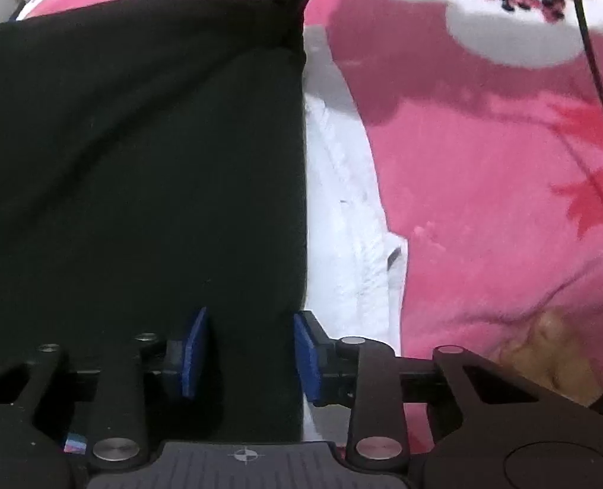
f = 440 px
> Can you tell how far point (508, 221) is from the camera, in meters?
The depth is 0.175 m.
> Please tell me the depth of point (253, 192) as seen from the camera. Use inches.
About 7.4 in.
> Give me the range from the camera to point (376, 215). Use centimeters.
That's 18.5 cm.
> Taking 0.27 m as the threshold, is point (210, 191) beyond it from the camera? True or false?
False.
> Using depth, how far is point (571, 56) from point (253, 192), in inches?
The distance is about 7.8 in.
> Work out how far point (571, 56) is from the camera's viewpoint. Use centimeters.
I'd estimate 20.6 cm.
